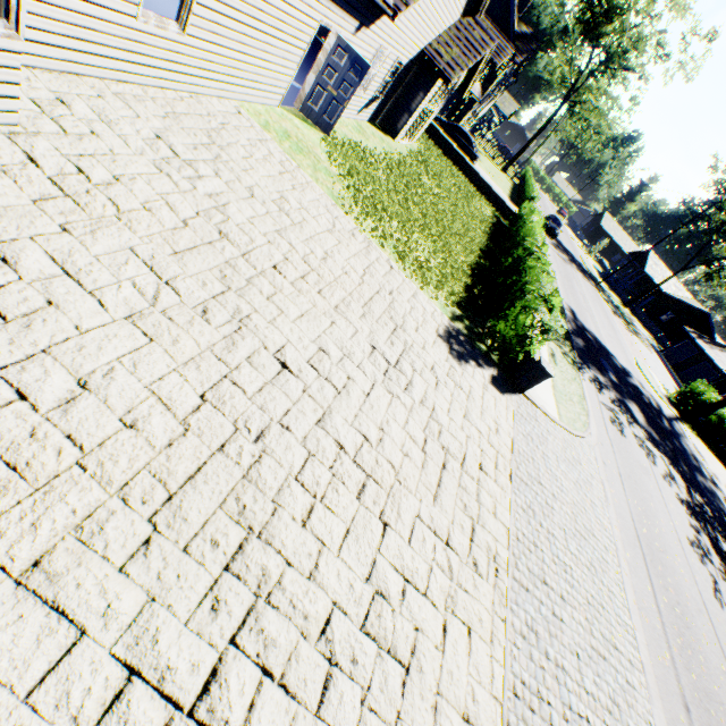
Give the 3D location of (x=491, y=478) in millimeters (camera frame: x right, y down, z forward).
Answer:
(2323, 2078, 6551)

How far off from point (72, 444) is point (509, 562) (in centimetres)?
582

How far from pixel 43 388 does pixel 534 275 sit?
11.2 meters

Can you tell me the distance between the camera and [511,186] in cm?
4488

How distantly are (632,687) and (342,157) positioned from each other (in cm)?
1360

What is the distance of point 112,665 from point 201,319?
3320 millimetres

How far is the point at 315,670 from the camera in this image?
3.18m

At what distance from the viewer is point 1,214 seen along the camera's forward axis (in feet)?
12.1

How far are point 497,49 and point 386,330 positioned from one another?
99.5 ft

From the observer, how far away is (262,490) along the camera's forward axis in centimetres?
378

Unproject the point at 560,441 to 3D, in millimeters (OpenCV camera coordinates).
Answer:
(5087, 2026, 9328)

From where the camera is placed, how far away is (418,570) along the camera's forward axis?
4.44 m

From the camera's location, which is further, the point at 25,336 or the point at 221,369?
the point at 221,369

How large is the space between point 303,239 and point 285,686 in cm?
655

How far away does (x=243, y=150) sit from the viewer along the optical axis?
7.60 metres

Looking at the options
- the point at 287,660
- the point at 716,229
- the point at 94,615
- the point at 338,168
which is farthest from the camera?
the point at 716,229

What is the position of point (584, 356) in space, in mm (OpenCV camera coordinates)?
(10405, -293, 17031)

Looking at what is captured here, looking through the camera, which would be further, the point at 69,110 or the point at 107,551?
the point at 69,110

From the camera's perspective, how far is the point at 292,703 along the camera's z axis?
295cm

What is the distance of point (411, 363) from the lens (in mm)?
7023

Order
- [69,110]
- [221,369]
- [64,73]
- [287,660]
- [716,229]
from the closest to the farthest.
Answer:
[287,660], [221,369], [69,110], [64,73], [716,229]

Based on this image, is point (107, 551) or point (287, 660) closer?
point (107, 551)

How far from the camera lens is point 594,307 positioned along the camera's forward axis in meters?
29.5
